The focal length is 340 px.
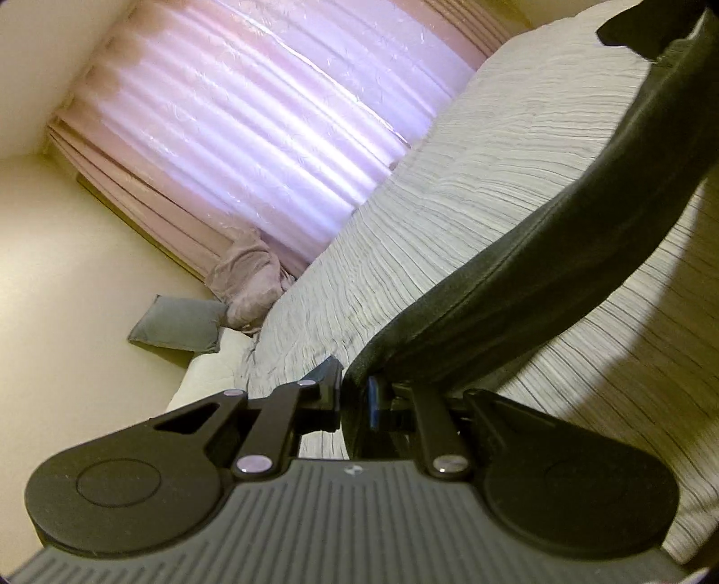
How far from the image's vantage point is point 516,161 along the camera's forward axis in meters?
0.642

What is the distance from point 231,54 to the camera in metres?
1.455

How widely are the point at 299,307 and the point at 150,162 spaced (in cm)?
134.8

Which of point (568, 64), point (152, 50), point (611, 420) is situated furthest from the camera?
point (152, 50)

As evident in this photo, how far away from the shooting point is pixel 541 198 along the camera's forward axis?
0.510 meters

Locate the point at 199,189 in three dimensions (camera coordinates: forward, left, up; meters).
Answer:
(1.749, 0.916, 0.626)

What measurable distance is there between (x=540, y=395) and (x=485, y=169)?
610mm

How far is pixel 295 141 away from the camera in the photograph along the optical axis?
1.739 meters

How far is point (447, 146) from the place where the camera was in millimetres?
1037

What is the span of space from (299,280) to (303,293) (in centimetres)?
17.5

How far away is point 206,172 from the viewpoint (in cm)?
172.0

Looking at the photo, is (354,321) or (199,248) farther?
(199,248)

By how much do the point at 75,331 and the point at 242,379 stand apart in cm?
69.9

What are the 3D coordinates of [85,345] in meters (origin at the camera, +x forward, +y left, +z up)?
(0.948, 1.009, -0.177)

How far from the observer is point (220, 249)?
76.01 inches

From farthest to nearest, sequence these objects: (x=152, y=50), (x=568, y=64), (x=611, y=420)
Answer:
(x=152, y=50) → (x=568, y=64) → (x=611, y=420)

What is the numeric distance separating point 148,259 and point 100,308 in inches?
23.98

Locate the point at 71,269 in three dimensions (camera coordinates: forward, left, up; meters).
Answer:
(1.096, 1.263, 0.122)

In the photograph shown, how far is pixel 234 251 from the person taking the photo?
187.2 centimetres

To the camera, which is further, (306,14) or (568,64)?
(306,14)

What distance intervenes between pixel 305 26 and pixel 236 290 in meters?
1.596

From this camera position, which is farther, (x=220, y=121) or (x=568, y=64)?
(x=220, y=121)

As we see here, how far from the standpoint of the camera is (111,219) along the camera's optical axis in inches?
62.37
